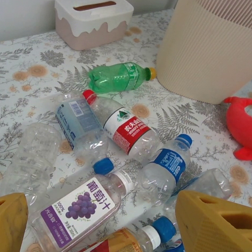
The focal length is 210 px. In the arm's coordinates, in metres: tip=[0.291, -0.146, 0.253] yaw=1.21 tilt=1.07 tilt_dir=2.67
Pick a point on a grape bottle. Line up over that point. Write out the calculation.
Grape bottle: at (81, 207)
Going straight down, the gripper lands at: (70, 246)
Error right in the image ≈ 0.012 m
Error up in the image ≈ 0.048 m
Image right, in the arm's axes = (cos(yaw), sin(yaw)) = (cos(1.21), sin(1.21)) = (0.353, 0.936)
Image up, in the arm's axes = (-sin(yaw), cos(yaw)) = (-0.936, 0.353)
Move = error right × image right + error up × image up = 0.012 × (0.353, 0.936) + 0.048 × (-0.936, 0.353) = (-0.041, 0.028) m
New position = tip + move = (0.291, -0.146) + (-0.041, 0.028) = (0.250, -0.118) m
Length of the move = √((-0.041)² + 0.028²) = 0.050 m
Lined up before moving (within 0.02 m)? 0.050 ≥ 0.02, so no
